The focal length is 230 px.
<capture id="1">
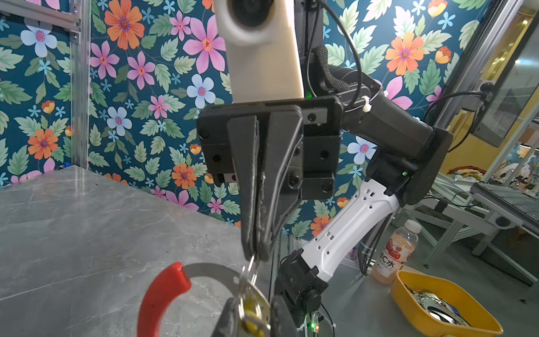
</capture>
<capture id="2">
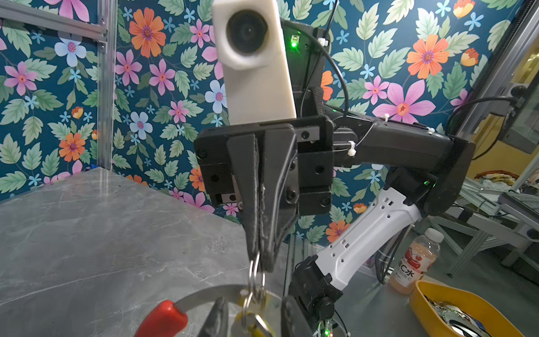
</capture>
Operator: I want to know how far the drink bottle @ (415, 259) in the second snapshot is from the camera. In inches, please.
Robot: 25.5 inches
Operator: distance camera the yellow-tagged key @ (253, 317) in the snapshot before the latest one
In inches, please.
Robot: 3.2 inches
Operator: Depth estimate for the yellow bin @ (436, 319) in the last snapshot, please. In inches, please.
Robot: 21.7 inches
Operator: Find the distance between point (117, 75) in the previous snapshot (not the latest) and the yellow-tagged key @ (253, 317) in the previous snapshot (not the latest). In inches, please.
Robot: 32.0 inches
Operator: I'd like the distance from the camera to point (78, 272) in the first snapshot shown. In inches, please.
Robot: 16.2 inches
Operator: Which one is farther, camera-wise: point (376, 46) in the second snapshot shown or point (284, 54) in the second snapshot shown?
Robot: Point (376, 46) in the second snapshot shown
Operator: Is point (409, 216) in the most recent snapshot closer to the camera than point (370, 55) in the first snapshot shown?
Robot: Yes
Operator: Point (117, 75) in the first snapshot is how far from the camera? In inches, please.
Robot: 26.6 inches
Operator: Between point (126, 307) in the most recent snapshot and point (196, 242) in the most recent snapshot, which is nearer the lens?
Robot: Point (126, 307) in the most recent snapshot
